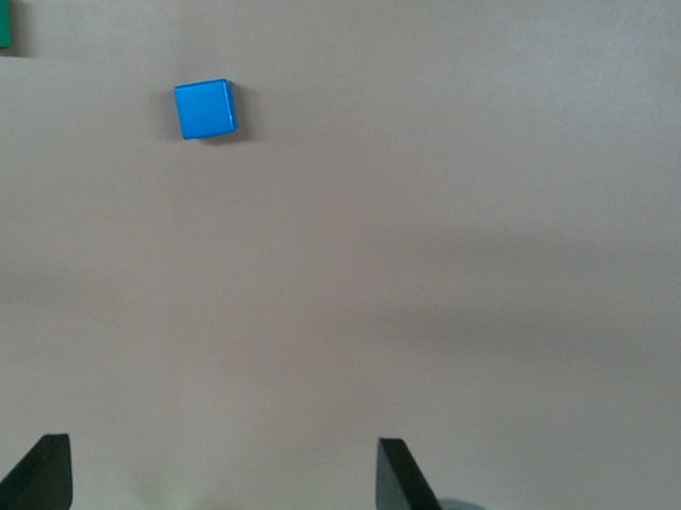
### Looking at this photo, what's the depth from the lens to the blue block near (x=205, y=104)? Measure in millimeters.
482

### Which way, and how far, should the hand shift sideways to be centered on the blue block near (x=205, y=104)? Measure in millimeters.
left by 41

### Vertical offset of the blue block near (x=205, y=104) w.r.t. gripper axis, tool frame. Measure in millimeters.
up by 166

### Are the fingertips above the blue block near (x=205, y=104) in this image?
no

